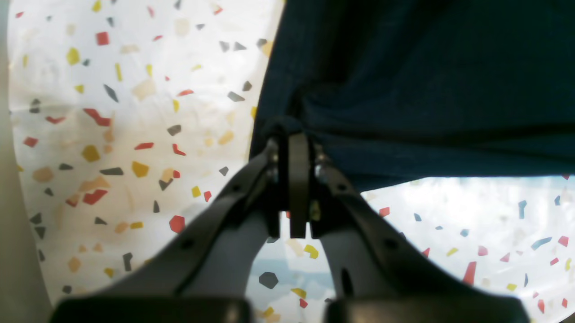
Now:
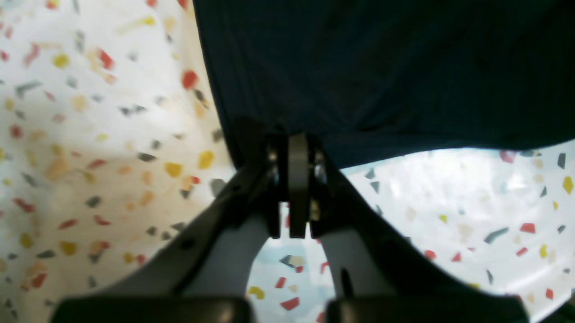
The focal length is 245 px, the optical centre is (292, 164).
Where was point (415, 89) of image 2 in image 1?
[507, 89]
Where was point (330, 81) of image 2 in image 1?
[432, 61]
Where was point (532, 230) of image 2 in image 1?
[566, 244]
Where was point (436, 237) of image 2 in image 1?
[485, 232]
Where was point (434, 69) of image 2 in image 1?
[528, 74]
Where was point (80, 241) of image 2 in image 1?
[149, 163]
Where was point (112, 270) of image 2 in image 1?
[174, 198]
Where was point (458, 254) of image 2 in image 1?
[501, 252]
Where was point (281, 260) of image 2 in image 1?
hidden
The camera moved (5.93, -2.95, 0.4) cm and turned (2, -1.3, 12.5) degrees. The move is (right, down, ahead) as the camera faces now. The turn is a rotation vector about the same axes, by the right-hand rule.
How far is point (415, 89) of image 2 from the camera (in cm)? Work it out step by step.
Same point in image 1: (507, 89)
Lens distortion: small
With the camera's turn undone = (507, 89) rotated by (-2, 1.3, -12.5) degrees = (493, 51)
Shift in x = 493 − 415 = 78 px
Pixels from centre = 493 − 292 = 201 px
Depth = (focal length × move right − pixels from centre × move ahead) ÷ shift = (245 × 5.93 − 201 × 0.4) ÷ 78 = (1452.85 − 80.4) ÷ 78 = 1372.45 ÷ 78 = 17.6 cm
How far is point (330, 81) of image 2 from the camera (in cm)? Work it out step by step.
Same point in image 1: (432, 61)
Lens distortion: small
With the camera's turn undone = (432, 61) rotated by (-2, 1.3, -12.5) degrees = (412, 42)
Shift in x = 412 − 330 = 82 px
Pixels from centre = 412 − 292 = 120 px
Depth = (focal length × move right − pixels from centre × move ahead) ÷ shift = (245 × 5.93 − 120 × 0.4) ÷ 82 = (1452.85 − 48) ÷ 82 = 1404.85 ÷ 82 = 17.1 cm
